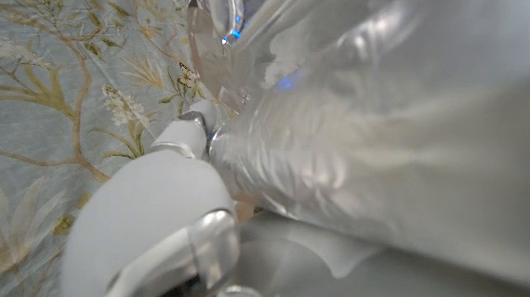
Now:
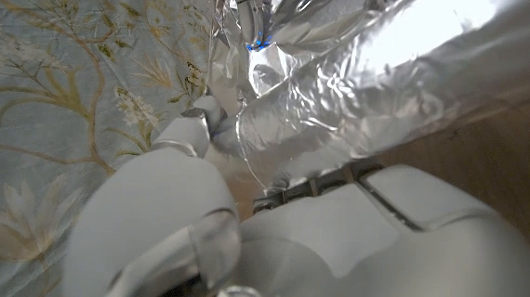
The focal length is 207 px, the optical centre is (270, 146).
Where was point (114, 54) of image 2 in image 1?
[102, 52]
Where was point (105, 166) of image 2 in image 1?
[91, 168]
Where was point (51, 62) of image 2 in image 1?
[32, 59]
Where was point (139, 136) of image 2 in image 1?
[128, 137]
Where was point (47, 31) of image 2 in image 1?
[28, 27]
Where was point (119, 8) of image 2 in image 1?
[107, 8]
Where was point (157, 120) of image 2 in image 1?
[148, 120]
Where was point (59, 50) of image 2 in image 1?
[40, 47]
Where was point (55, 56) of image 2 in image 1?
[36, 52]
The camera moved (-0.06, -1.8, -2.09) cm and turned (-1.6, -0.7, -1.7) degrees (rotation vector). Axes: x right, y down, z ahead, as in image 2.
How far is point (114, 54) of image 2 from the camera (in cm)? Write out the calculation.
Match in image 1: (102, 52)
Lens distortion: small, but non-square pixels can throw off triangulation
Depth by eye ≈ 46.7 cm
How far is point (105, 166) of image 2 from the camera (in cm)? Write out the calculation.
Match in image 1: (91, 168)
Lens distortion: small
Without the rotation = (91, 168) rotated by (1.6, 0.7, 1.7) degrees = (95, 157)
Shift in x = 95 - 105 = -10 px
Pixels from centre = 95 - 270 = -175 px
Depth = (focal length × move right - pixels from centre × move ahead) / shift = (207 × (-0.06) - (-175) × (-2.09)) / (-10) = (-12.42 - 365.75) / (-10) = -378.17 / (-10) = 37.8 cm
